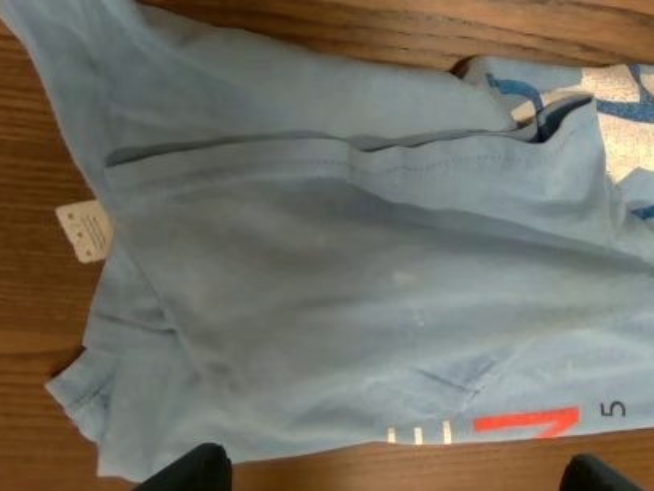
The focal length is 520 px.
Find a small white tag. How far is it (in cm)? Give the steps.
Position in the image: (85, 229)
Edges: (76, 203), (103, 260)
Span in pixels = sqrt((103 - 76)**2 + (260 - 203)**2) = 63 px
Physical span ~ 2.6 cm
Distance = focal length * physical span / span in pixels = 520 * 2.6 / 63 = 21.5 cm
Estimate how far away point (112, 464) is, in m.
0.285
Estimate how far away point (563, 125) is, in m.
0.211
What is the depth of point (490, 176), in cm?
21.9
